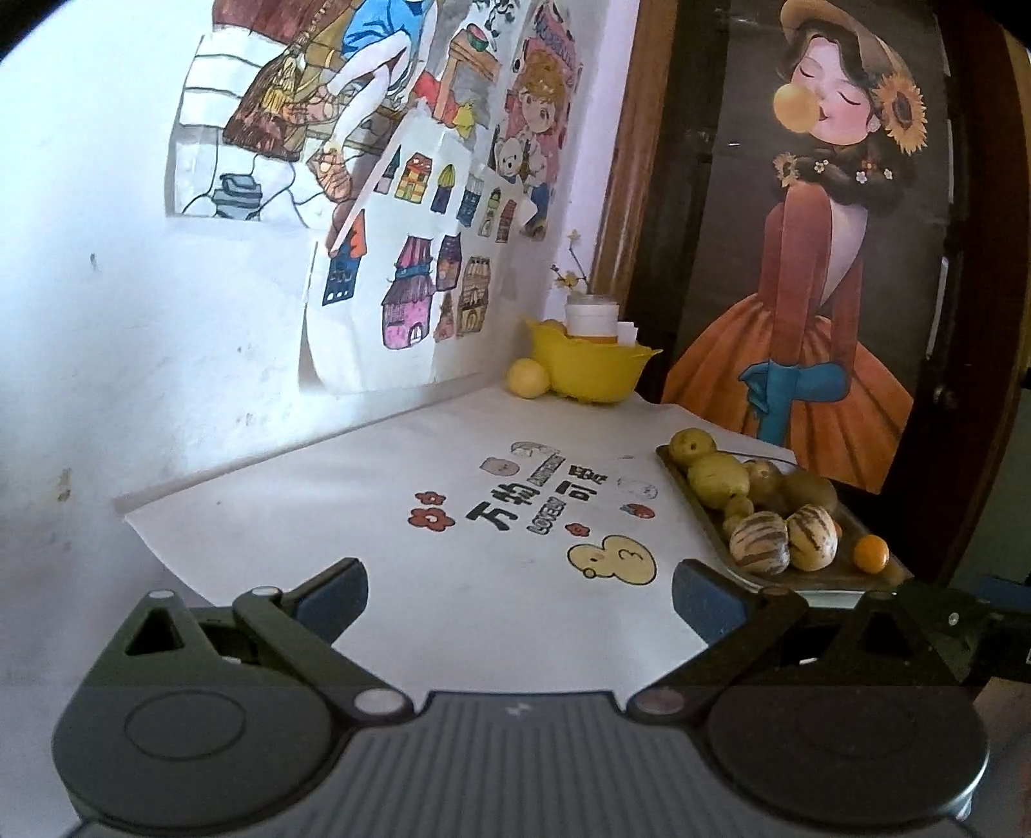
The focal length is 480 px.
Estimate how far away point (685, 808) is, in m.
0.038
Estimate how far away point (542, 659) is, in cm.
20.8
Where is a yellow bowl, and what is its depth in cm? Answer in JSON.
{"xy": [591, 371], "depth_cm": 67.3}
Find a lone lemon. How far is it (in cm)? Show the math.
Location: (527, 379)
Endpoints: (508, 369), (548, 390)
Size in the image = sqrt((548 - 508)^2 + (390 - 369)^2) = 45 px
Physical size ≈ 6.3 cm
Distance from the camera = focal length * physical size / size in the image = 480 * 6.3 / 45 = 67.2 cm
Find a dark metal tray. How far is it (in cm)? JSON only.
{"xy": [816, 581], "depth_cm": 30.3}
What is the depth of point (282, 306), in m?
0.301
